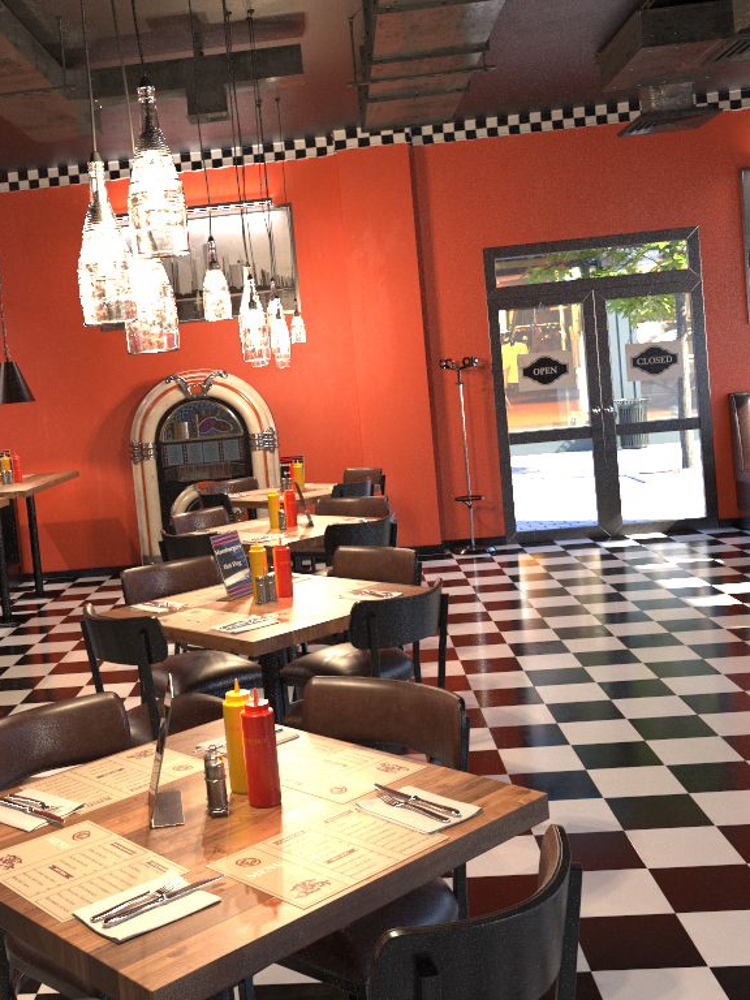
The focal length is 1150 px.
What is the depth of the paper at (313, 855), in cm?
208.3
